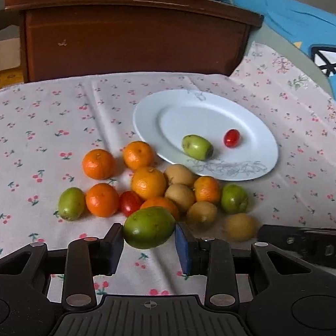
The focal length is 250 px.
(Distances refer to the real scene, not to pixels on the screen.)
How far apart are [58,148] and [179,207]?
154mm

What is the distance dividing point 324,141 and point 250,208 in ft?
0.76

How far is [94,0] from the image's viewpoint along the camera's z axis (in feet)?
0.98

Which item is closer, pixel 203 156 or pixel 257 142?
pixel 203 156

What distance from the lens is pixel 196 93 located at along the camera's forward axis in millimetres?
392

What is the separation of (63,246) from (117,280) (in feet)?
0.17

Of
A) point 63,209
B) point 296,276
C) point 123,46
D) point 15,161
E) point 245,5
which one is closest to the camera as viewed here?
point 296,276

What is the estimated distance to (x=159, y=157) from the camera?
10.75 inches

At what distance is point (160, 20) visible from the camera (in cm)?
37.8

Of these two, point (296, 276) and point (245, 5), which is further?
point (245, 5)

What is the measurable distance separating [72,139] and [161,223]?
0.607ft

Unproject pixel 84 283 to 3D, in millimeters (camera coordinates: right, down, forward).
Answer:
(-25, 36, 67)

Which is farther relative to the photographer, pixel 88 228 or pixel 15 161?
pixel 15 161

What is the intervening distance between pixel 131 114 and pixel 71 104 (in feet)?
0.30

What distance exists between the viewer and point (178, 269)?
185mm

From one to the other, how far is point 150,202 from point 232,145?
0.517 feet

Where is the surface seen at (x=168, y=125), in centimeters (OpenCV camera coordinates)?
(0.1, -5.6, 32.3)

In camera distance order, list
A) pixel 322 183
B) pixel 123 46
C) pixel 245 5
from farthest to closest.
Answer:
pixel 245 5 > pixel 123 46 > pixel 322 183

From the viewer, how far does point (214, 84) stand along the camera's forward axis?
0.47 meters

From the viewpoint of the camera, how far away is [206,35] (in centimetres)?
43.1

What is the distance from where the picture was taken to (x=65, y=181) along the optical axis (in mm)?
231

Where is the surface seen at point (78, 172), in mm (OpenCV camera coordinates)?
(-93, 5, 242)

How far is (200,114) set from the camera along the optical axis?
36.4 centimetres
